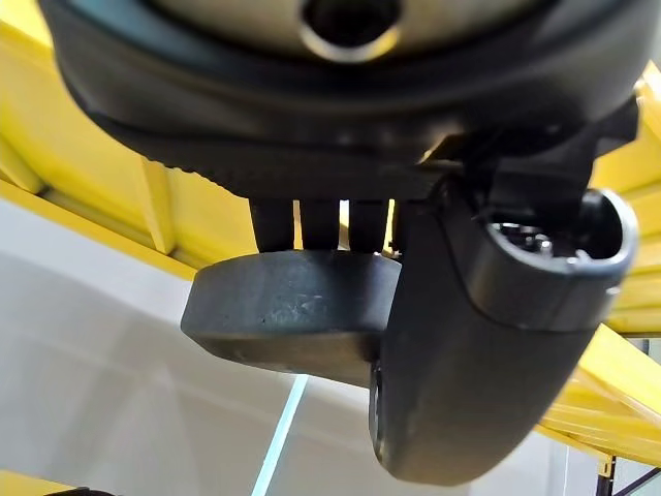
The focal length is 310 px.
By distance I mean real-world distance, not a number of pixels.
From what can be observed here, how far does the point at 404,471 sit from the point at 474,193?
0.275ft

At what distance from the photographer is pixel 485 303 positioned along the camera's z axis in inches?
2.42

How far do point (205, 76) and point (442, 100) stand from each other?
3.6cm

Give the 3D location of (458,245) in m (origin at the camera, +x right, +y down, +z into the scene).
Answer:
(0.023, -0.003, 0.063)

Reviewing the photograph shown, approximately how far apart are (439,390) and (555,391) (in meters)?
0.024

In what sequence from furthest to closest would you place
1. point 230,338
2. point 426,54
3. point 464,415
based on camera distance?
point 230,338
point 464,415
point 426,54

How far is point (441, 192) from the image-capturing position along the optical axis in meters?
0.064

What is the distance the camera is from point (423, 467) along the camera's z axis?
3.59 inches

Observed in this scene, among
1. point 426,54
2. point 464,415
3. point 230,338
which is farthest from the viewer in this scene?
point 230,338

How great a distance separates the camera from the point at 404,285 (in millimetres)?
77

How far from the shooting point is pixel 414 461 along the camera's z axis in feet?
0.295

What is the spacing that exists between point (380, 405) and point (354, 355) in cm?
1.6

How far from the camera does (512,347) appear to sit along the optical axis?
0.063 metres

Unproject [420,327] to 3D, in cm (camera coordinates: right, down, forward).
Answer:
(1.8, 1.6, 7.3)

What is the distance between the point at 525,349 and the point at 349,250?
2.48 inches

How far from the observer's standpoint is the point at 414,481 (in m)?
0.098

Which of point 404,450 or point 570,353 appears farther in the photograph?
point 404,450

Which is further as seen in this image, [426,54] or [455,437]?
[455,437]

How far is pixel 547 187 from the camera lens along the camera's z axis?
6.0cm

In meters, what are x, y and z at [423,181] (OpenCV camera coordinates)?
(0.017, -0.016, 0.065)

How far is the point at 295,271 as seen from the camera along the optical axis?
0.110m

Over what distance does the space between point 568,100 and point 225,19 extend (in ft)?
0.173

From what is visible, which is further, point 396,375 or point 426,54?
point 396,375
